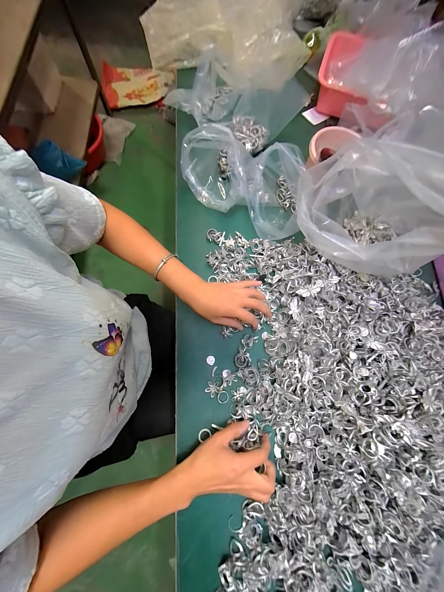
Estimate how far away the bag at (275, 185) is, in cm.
40.9
